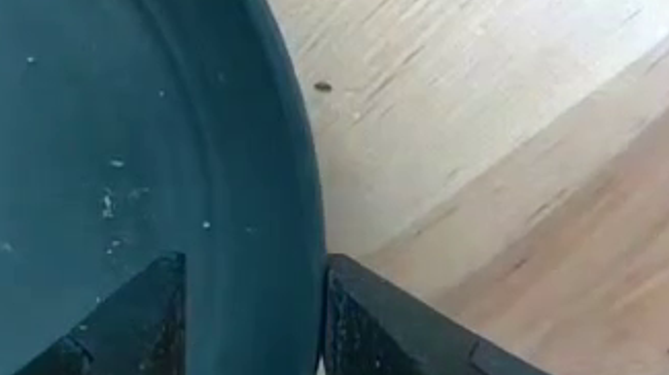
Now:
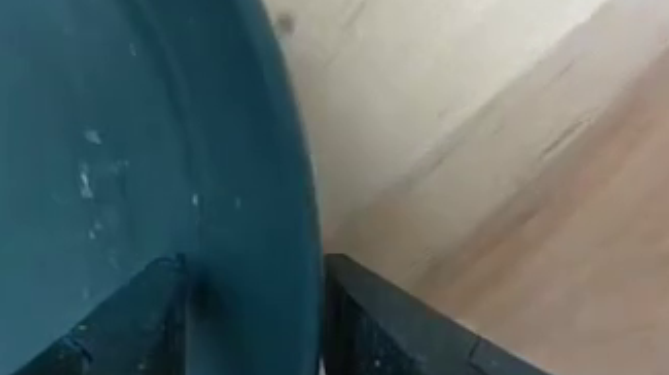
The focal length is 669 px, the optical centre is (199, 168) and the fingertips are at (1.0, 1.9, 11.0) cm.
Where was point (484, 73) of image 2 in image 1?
[489, 143]
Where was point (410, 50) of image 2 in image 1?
[426, 120]
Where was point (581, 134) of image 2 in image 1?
[564, 203]
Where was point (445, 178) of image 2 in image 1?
[446, 231]
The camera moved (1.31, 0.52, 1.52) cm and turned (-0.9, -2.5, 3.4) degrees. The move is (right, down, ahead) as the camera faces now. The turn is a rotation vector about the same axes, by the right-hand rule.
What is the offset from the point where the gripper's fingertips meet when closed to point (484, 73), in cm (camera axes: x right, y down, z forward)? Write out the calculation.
Same point in image 1: (489, 143)
Lens distortion: small
Without the rotation = (489, 143) rotated by (0.9, 2.5, -3.4) degrees = (522, 113)
Shift in y = 113 - 73 = 40 px
Pixels from centre = 113 - 168 = -55 px
Depth = (focal length * move down - pixels from centre * move ahead) / shift = (669 * 0.52 - (-55) * 1.52) / 40 = (347.88 - (-83.6)) / 40 = 431.48 / 40 = 10.8 cm
Right of the camera = (x - centre x) * depth / focal length = (484 - 199) * 10.8 / 669 = 4.6 cm
Down from the camera = (y - centre y) * depth / focal length = (73 - 168) * 10.8 / 669 = -1.5 cm
Offset = (right, down, depth) - fingertips = (4.6, -1.5, 10.8) - (1.0, 1.9, 11.0) = (3.6, -3.4, -0.2) cm
Between the fingers? no
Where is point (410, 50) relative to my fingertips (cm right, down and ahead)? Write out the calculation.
Same point in image 1: (426, 120)
Lens distortion: small
Without the rotation = (426, 120) rotated by (0.9, 2.5, -3.4) degrees = (456, 94)
Shift in x = 456 - 410 = 46 px
Pixels from centre = 456 - 199 = 257 px
Depth = (focal length * move right - pixels from centre * move ahead) / shift = (669 * 1.31 - 257 * 1.52) / 46 = (876.39 - 390.64) / 46 = 485.75 / 46 = 10.6 cm
Right of the camera = (x - centre x) * depth / focal length = (410 - 199) * 10.6 / 669 = 3.3 cm
Down from the camera = (y - centre y) * depth / focal length = (50 - 168) * 10.6 / 669 = -1.9 cm
Offset = (right, down, depth) - fingertips = (3.3, -1.9, 10.6) - (1.0, 1.9, 11.0) = (2.3, -3.8, -0.4) cm
Between the fingers? no
